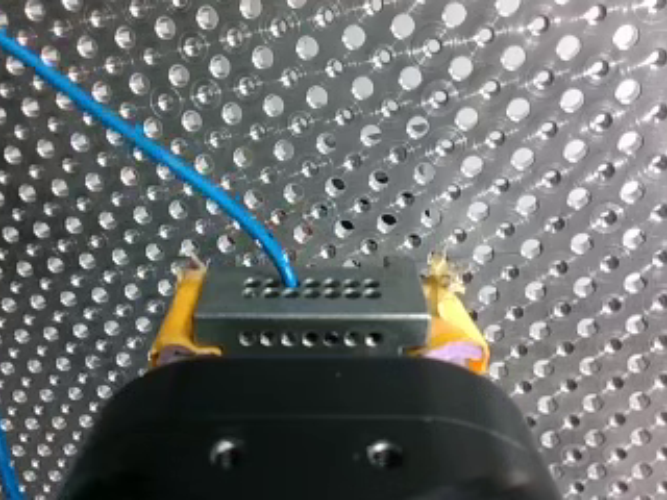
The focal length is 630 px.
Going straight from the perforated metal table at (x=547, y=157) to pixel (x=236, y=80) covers 13 cm.
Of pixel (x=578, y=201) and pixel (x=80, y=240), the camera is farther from pixel (x=80, y=240).
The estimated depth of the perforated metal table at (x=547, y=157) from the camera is 26 cm.
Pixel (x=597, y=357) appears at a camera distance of 29 cm.
